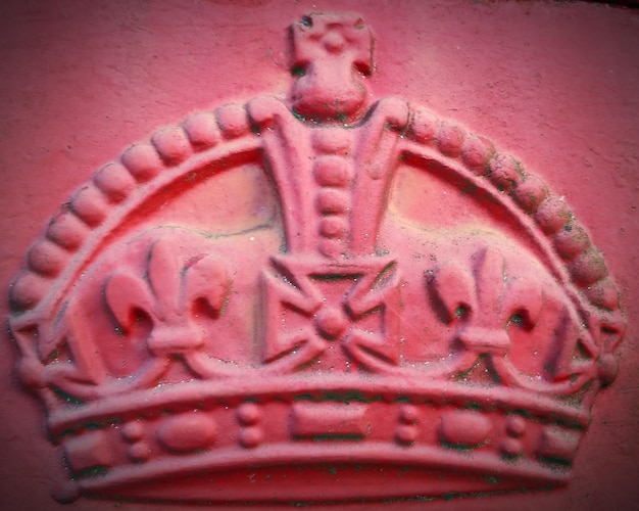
1. Depth of the carved crown at (315, 306) from the viewer (cm)? Round it. Leave out the unit.
26
2. Please determine how far apart the carved crown at (315, 306) and the point at (572, 419) are. [cm] Round it. Leave out the unit.
10
3. Now find how far the point at (594, 248) is from the point at (462, 237). [cm] Round it. Leave out the unit.
5
4. Along the viewing direction, how far away is the point at (594, 248) (cm)? Round it. Leave out the unit.
28
